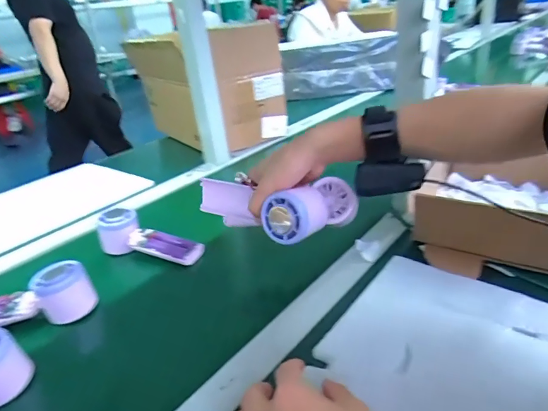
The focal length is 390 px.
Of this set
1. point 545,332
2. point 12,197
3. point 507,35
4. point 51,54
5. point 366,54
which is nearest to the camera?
point 545,332

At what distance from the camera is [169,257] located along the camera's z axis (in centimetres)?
54.1

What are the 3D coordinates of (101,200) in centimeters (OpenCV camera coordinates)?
(-34.8, -1.1, 79.4)

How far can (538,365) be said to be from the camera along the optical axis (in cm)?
33.1

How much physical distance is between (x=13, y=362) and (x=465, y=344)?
42.5 cm

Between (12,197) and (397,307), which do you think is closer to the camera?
(397,307)

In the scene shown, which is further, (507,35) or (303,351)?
(507,35)

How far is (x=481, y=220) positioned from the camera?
0.466 metres

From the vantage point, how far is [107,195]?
0.801 metres

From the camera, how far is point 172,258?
541 mm

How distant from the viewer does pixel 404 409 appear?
31.4 centimetres

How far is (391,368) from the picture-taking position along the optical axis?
348mm

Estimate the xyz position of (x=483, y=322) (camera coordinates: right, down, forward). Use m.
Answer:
(0.201, 0.112, 0.378)

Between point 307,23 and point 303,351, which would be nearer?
point 303,351

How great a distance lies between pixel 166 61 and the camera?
0.891 meters

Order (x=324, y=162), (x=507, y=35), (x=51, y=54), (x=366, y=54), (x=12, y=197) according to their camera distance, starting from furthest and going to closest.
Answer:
(x=507, y=35), (x=51, y=54), (x=366, y=54), (x=12, y=197), (x=324, y=162)

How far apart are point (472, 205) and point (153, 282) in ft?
1.441

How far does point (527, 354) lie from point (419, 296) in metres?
0.105

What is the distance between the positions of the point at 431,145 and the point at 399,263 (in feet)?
0.477

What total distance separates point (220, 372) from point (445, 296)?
0.241 metres

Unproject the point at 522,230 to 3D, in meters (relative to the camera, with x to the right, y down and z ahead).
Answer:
(0.285, 0.029, 0.451)

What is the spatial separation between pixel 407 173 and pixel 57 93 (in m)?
1.860

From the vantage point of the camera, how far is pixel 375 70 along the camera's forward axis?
129.8cm
